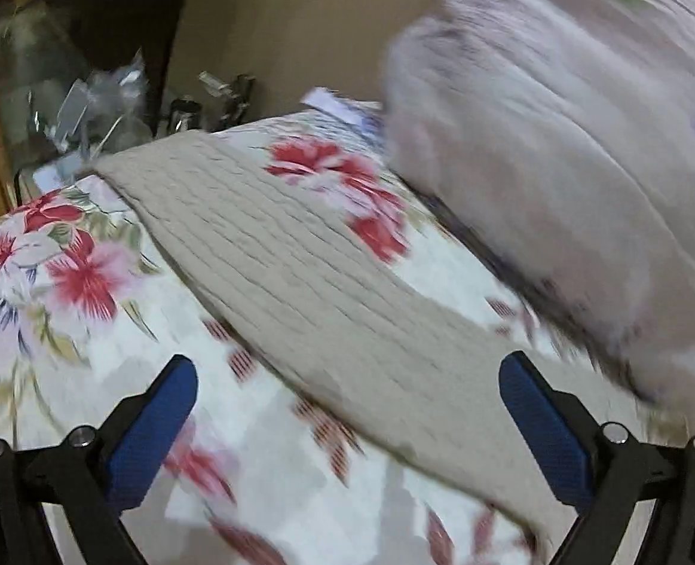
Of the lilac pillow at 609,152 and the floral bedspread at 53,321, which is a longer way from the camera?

the lilac pillow

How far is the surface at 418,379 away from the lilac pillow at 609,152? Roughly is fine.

roughly 19 cm

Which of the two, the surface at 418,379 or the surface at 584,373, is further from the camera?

the surface at 584,373

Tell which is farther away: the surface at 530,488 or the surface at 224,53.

the surface at 224,53

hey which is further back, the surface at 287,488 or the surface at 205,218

the surface at 205,218

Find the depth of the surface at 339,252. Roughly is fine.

roughly 21 cm

